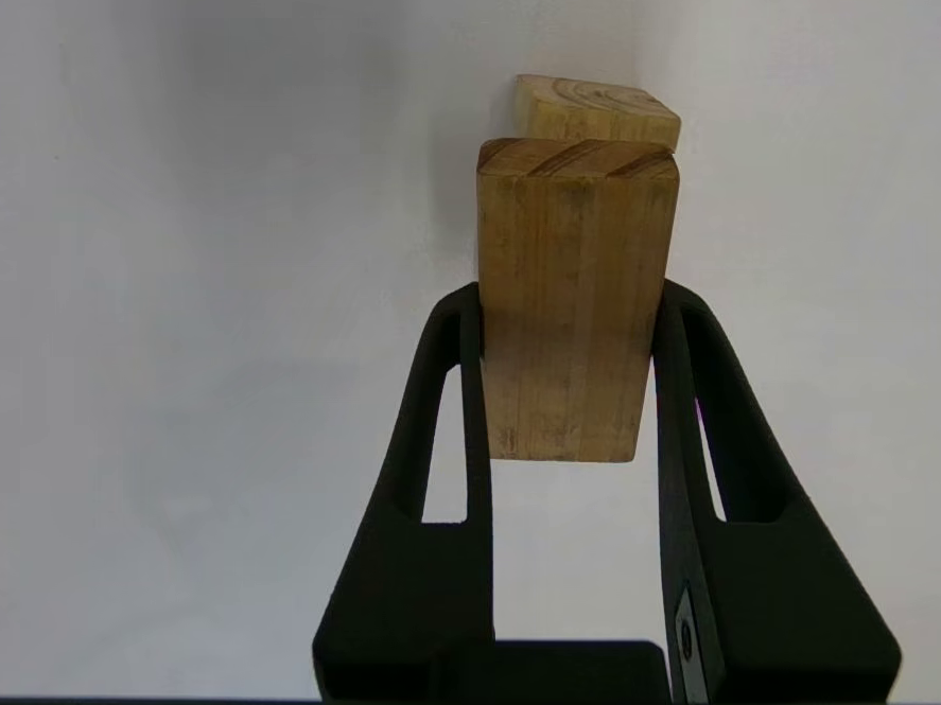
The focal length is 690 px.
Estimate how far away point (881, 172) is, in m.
0.19
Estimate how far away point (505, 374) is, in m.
0.13
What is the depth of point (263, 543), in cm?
21.5
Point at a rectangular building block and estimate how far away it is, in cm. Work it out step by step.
Pixel: (572, 300)
Opposite edges: (480, 298), (657, 302)
Size in the image = √((657 − 480)² + (302 − 298)²) = 177 px
Real size ≈ 3.1 cm
Distance from the camera = focal length × real size / size in the image = 690 × 3.1 / 177 = 12.1 cm
